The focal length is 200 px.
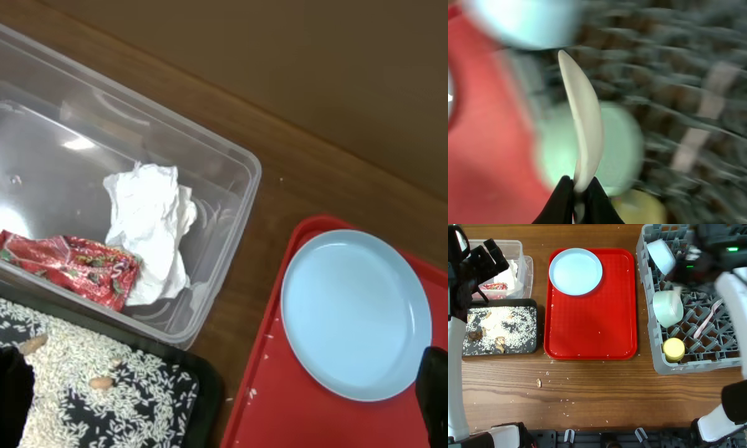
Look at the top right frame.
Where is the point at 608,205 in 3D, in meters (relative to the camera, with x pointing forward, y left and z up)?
(0.066, -0.004, -0.030)

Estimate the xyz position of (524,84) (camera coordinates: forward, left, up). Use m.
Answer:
(0.210, 0.078, 0.029)

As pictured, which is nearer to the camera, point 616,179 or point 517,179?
point 616,179

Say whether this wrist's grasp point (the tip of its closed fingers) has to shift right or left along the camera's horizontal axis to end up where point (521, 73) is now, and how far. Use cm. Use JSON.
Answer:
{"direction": "left", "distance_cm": 7.5}

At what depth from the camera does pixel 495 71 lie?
0.311 meters

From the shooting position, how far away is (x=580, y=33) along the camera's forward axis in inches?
11.27

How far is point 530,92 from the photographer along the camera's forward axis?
0.713ft

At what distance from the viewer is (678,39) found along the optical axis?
0.271 m

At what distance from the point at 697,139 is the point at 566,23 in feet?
0.741

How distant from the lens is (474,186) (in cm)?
34.1

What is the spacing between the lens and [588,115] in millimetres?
93

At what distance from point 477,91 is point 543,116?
0.577 ft

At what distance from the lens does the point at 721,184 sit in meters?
0.287

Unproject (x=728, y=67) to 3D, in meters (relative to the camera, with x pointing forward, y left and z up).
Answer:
(0.268, -0.164, 0.057)

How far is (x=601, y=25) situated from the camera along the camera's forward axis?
0.282m

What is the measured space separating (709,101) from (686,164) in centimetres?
9.0

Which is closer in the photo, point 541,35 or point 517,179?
point 541,35

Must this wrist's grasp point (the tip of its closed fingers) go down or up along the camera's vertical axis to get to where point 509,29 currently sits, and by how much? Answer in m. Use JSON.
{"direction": "up", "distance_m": 0.112}

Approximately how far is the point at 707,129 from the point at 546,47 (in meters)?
0.233

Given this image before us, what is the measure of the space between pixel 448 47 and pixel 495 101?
122 mm

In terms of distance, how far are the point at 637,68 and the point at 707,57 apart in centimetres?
8.8

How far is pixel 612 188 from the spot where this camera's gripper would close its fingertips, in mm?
145

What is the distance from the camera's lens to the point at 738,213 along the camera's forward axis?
0.286 metres

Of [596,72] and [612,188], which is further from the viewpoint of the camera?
[596,72]

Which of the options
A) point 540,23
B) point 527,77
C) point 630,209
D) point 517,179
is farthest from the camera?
point 517,179

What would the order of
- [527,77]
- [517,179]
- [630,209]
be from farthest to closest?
[517,179]
[630,209]
[527,77]

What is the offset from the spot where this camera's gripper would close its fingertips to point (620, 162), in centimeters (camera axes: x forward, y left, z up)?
(13.2, -3.4, -2.1)
